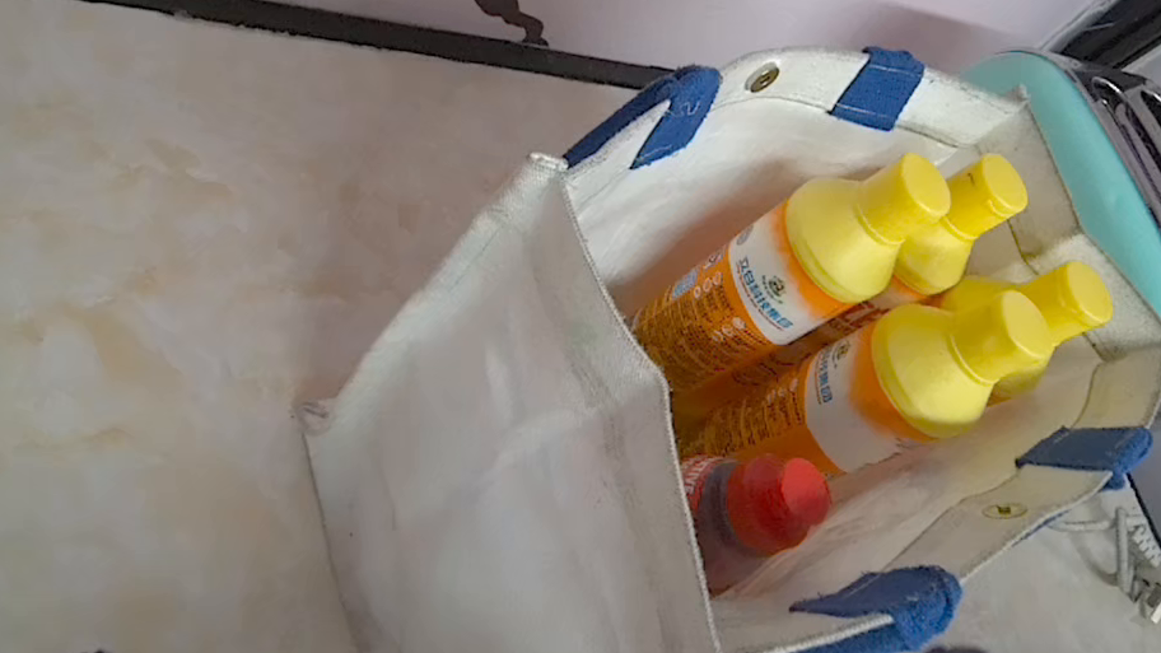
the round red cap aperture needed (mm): 34
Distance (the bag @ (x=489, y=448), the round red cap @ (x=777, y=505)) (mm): 98
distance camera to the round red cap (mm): 284
